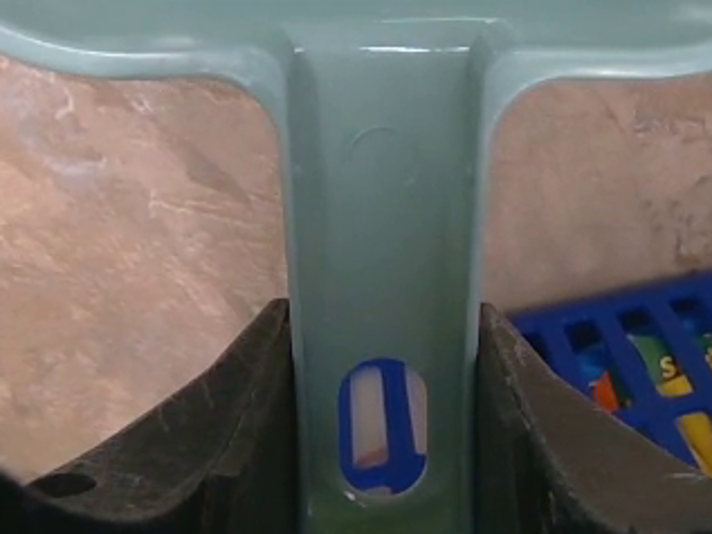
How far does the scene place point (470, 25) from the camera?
113mm

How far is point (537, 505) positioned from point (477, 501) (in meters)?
0.05

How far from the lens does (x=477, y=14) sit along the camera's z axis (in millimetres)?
117

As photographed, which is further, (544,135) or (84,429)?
(84,429)

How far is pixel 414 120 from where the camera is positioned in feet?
0.37

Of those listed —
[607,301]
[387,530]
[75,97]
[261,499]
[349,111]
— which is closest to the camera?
[261,499]

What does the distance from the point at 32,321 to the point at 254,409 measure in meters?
0.16

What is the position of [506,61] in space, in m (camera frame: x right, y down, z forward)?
(0.018, -0.025, 0.104)

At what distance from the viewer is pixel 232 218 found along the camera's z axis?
9.02 inches

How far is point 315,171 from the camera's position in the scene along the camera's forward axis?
0.374 ft

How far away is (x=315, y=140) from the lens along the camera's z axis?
4.44 inches

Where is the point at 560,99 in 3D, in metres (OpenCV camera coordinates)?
(0.052, -0.042, 0.219)

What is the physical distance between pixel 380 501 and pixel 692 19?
8.2cm

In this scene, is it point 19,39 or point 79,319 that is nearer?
point 19,39

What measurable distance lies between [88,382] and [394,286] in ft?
0.53

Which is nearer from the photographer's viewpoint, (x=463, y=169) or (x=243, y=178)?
(x=463, y=169)

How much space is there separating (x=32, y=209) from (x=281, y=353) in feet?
0.41

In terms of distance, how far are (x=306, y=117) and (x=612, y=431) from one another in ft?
0.17

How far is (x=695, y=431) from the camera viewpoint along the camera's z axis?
0.674 ft

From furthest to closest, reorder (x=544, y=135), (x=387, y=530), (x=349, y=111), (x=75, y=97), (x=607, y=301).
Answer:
(x=607, y=301)
(x=544, y=135)
(x=75, y=97)
(x=387, y=530)
(x=349, y=111)

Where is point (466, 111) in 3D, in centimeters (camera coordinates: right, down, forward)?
(1.4, -2.0, 11.1)

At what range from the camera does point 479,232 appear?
0.375 feet

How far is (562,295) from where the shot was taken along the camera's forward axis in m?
0.26
